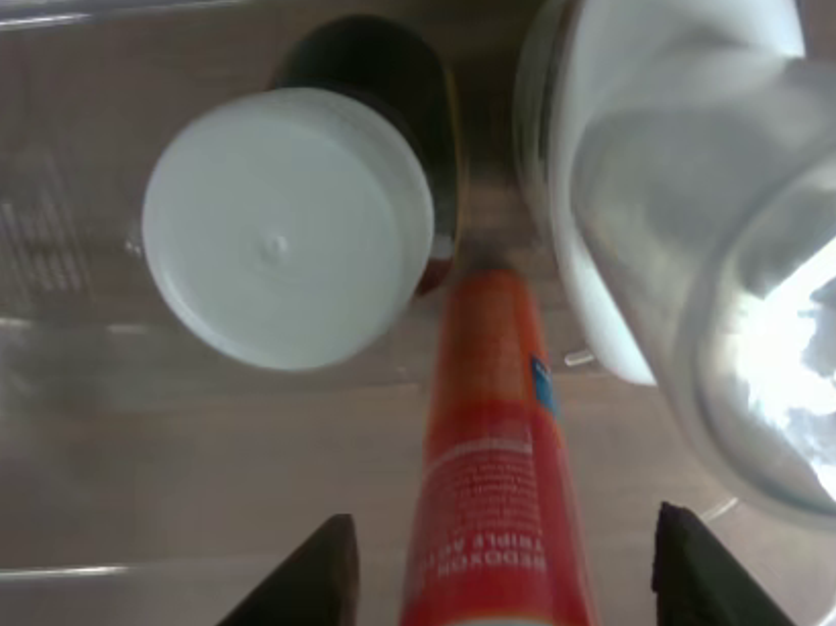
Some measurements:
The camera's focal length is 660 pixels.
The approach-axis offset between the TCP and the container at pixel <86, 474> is 10 centimetres.
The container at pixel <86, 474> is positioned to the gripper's left.
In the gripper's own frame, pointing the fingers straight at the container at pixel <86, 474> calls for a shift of 13 centimetres to the left and 7 centimetres down.
